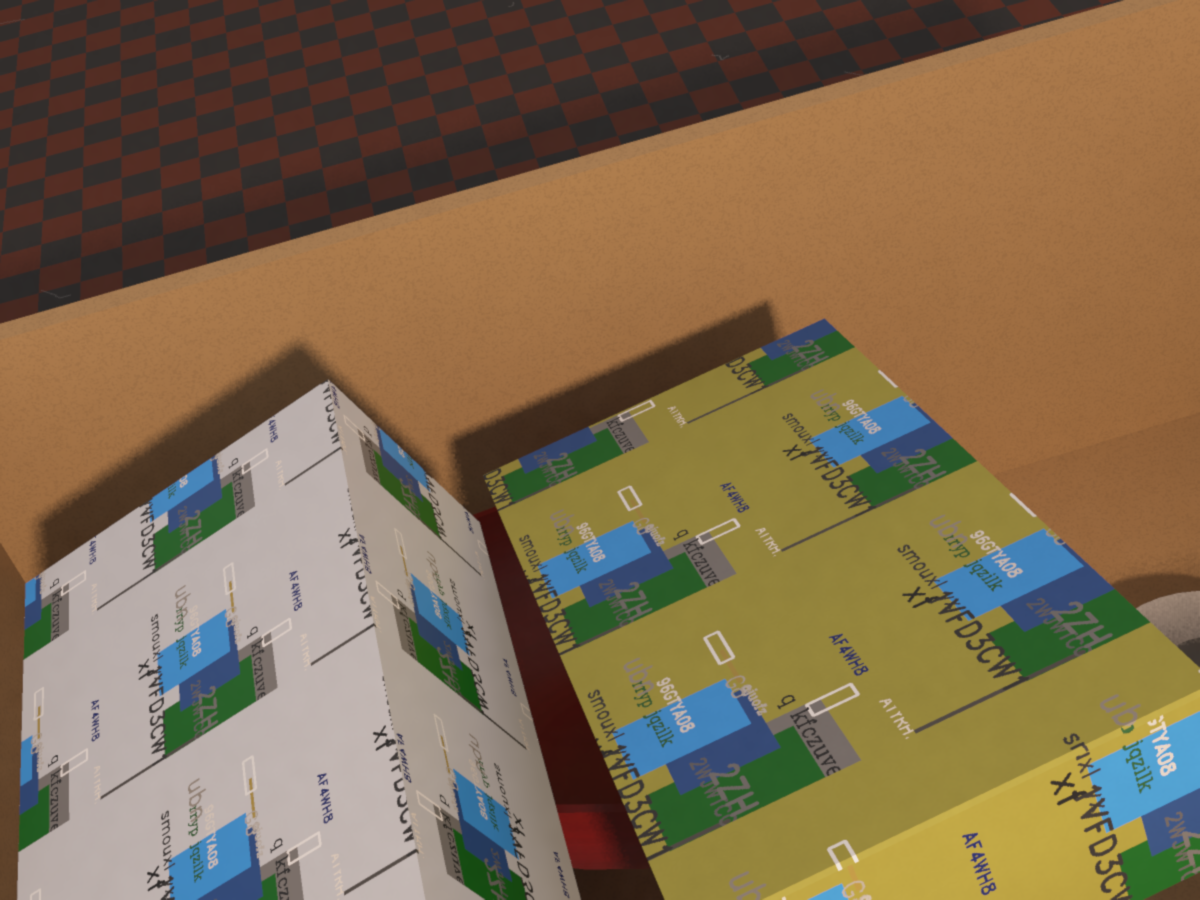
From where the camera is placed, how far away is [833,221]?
0.487 m

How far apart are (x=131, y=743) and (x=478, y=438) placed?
0.189 meters

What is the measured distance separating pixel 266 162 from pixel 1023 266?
41.7cm

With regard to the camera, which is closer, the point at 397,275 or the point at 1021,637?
the point at 1021,637

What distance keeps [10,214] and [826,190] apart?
484 millimetres

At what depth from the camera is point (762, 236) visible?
1.588 feet

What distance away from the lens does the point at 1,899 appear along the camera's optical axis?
0.410 metres

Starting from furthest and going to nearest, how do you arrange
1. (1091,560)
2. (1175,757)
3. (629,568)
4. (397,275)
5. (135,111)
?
(135,111), (1091,560), (397,275), (629,568), (1175,757)

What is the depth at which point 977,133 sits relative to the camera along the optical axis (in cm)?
47.8

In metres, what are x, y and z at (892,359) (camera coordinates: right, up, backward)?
(0.093, 0.029, -0.529)

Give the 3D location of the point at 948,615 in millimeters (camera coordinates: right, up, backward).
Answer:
(67, -32, -319)

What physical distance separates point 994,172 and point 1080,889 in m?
0.255

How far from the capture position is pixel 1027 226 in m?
0.506

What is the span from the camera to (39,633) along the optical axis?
38.2 cm

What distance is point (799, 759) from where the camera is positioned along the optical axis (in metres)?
0.300

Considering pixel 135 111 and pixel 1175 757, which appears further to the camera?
pixel 135 111

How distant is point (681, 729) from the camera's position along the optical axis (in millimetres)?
319

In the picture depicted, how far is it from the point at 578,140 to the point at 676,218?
12.22 inches

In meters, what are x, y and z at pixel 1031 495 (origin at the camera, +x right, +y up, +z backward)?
(0.146, -0.015, -0.567)

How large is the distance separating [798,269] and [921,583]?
0.601ft

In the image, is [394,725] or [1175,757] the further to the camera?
[394,725]

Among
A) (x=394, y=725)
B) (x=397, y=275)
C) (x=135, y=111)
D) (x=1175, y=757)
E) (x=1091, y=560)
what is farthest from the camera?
(x=135, y=111)

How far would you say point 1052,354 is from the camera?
0.544 meters
